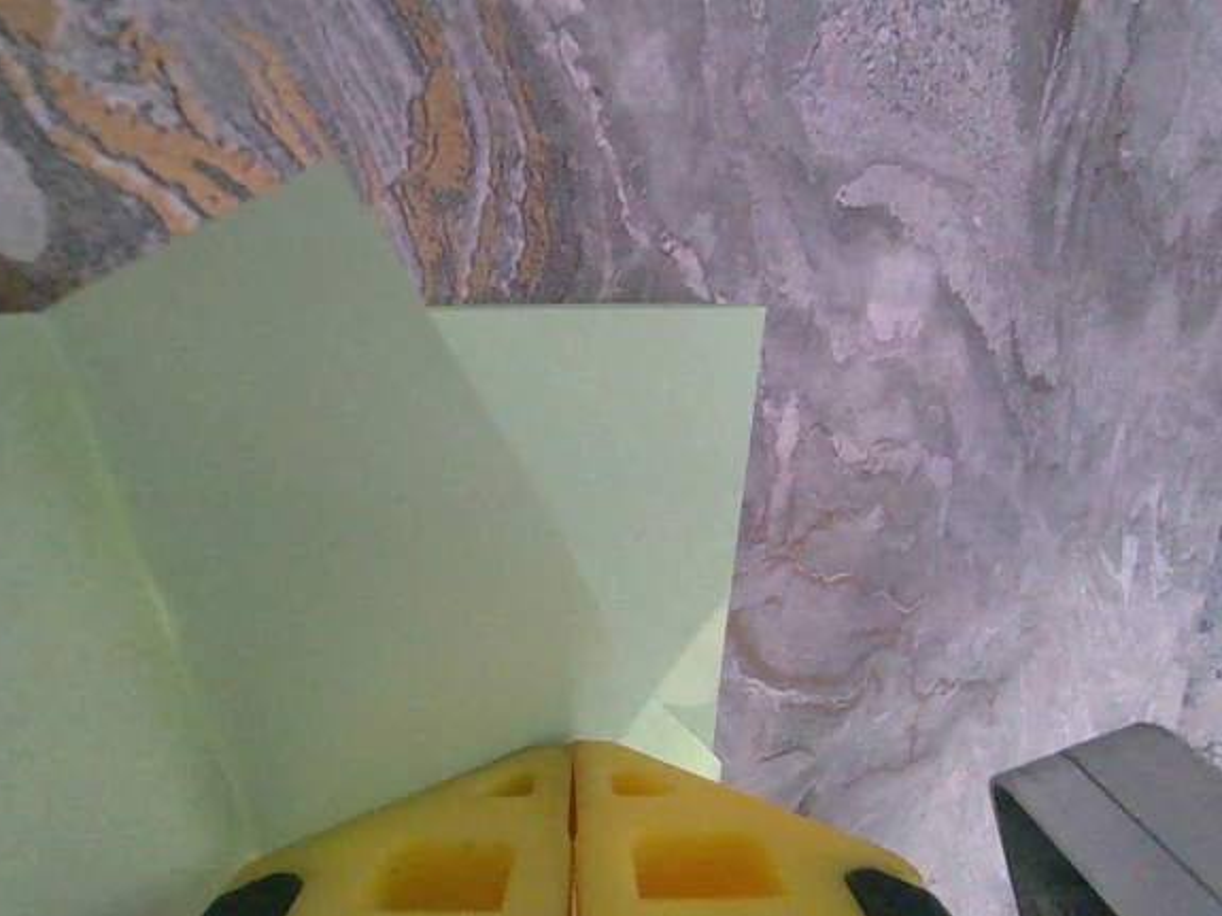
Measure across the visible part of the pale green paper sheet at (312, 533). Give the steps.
True size ≈ 5.4 cm
Opposite edges: (312, 173), (312, 829)
Size in pixels = 829 - 173 = 656 px
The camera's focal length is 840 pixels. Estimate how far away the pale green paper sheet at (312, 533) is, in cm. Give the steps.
Depth = focal length · true size / size in pixels = 840 · 5.4 / 656 = 6.9 cm
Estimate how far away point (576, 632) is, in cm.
9.0
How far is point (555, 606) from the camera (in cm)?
8.7
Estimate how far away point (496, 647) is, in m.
0.08
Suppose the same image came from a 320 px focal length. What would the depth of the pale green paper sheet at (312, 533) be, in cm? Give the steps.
Depth = focal length · true size / size in pixels = 320 · 5.4 / 656 = 2.6 cm
